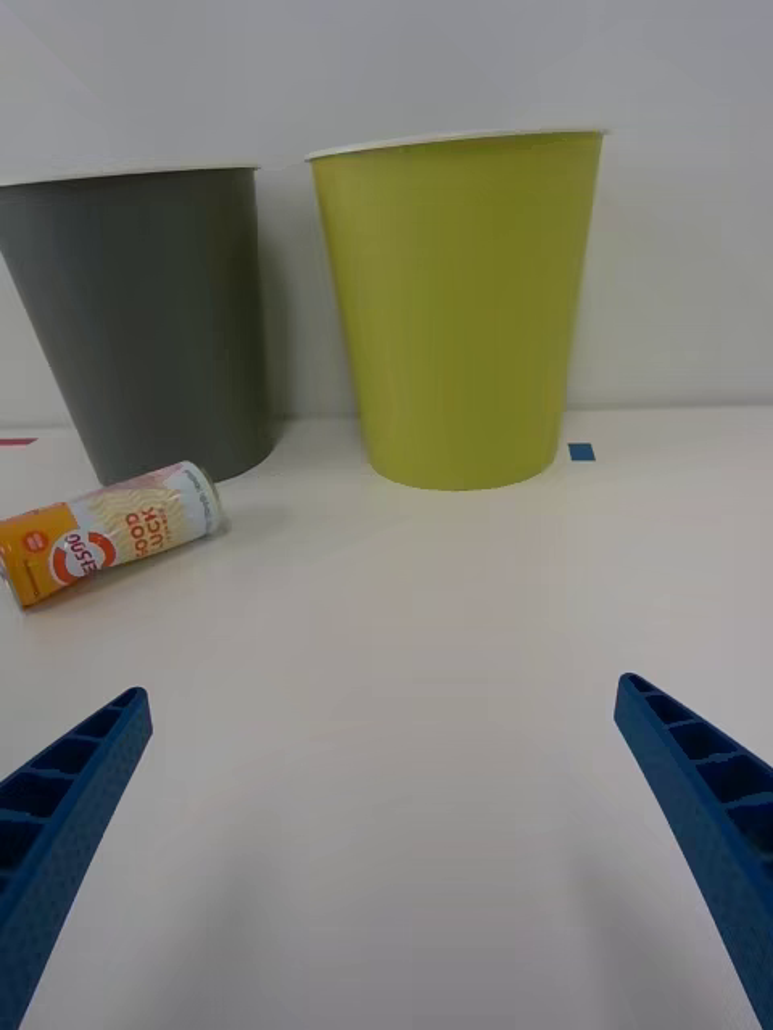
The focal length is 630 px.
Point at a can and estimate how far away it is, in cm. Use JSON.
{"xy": [113, 533], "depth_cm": 37.7}
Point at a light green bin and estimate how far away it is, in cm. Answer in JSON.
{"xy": [459, 306], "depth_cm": 40.0}
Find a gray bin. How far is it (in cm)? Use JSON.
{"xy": [155, 322], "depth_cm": 44.1}
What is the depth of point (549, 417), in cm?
46.9
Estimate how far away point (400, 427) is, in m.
0.461
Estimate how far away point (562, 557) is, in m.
0.380
